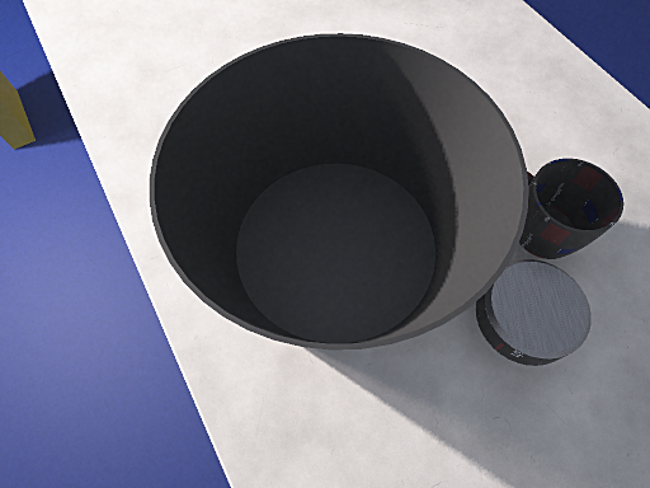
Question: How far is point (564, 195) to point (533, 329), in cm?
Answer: 14.8 centimetres

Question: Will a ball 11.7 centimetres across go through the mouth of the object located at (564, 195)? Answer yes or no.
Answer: no

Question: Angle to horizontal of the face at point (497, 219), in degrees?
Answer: 76°

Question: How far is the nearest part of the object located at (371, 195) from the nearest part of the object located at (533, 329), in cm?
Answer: 3.1 centimetres

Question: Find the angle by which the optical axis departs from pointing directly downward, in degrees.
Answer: 26°

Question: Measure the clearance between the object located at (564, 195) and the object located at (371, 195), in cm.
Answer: 4.3 centimetres

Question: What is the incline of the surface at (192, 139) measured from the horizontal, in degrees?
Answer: 76°

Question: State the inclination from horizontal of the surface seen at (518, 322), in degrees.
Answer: 0°

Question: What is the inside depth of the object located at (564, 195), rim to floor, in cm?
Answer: 6.4 centimetres

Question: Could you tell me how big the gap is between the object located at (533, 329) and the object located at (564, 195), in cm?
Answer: 1.6 centimetres

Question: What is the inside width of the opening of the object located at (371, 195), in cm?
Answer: 25.2 centimetres

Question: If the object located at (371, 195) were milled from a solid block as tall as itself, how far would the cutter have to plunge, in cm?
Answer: 12.8 centimetres

